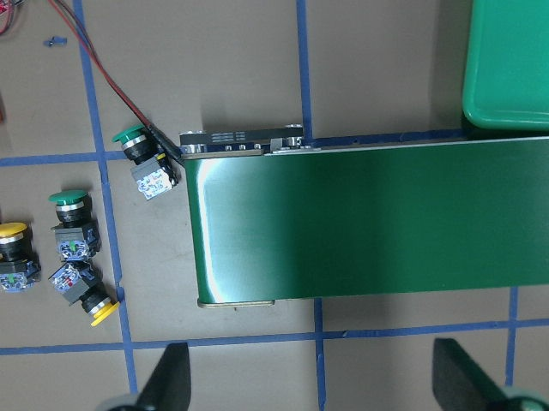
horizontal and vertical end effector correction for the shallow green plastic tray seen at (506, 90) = 23.9 centimetres to the right, then 15.4 centimetres up
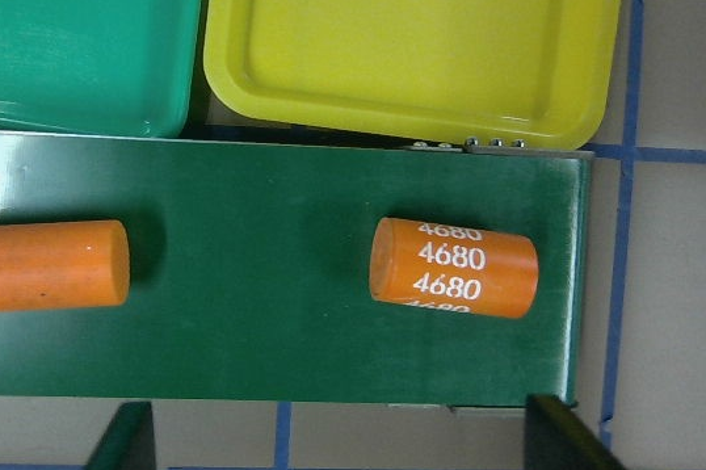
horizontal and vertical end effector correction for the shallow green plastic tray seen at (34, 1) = 17.9 centimetres to the left, then 15.4 centimetres up
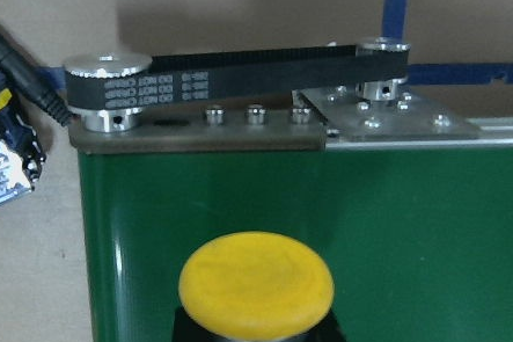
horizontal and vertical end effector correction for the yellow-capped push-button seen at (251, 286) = 0.2 centimetres to the left, then 2.4 centimetres up
